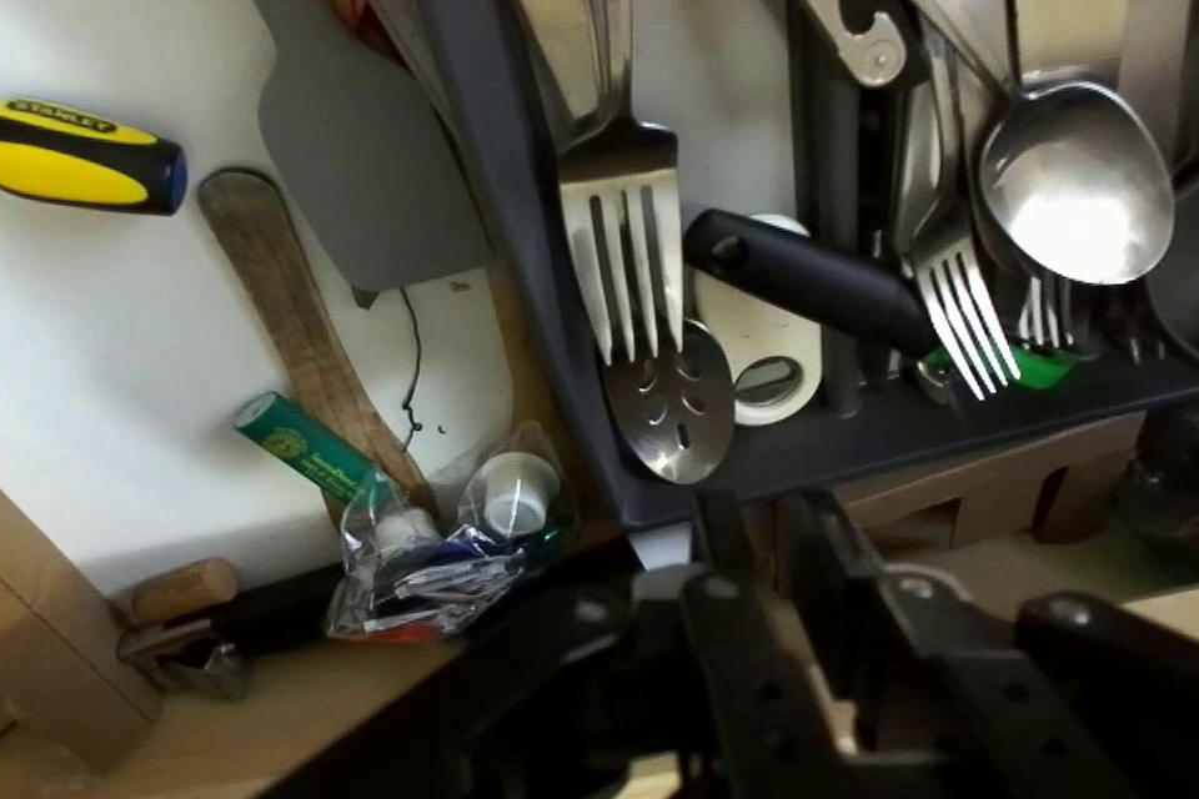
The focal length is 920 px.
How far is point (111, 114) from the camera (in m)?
0.291
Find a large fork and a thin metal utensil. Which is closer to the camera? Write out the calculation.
Large fork: at (620, 160), depth ≈ 29.4 cm
Thin metal utensil: at (953, 289), depth ≈ 33.6 cm
Comparison: 29.4 < 33.6
Answer: large fork
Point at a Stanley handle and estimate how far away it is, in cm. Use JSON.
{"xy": [48, 151], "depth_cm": 27.2}
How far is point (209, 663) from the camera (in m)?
0.458
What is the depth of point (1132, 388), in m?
0.385
